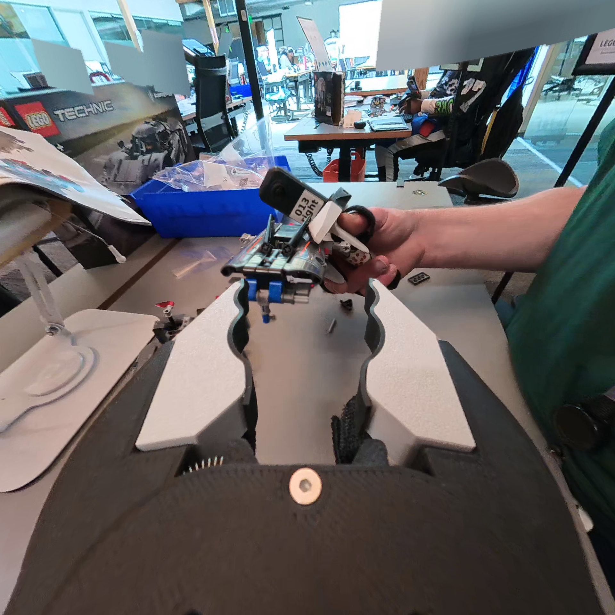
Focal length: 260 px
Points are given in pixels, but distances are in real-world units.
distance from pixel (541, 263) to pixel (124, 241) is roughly 689 millimetres
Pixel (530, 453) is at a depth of 58 millimetres.
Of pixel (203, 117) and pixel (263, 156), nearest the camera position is pixel (263, 156).
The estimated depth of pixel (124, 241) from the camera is 528 millimetres.
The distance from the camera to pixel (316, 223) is 210 millimetres.
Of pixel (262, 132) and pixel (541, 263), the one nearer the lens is pixel (541, 263).
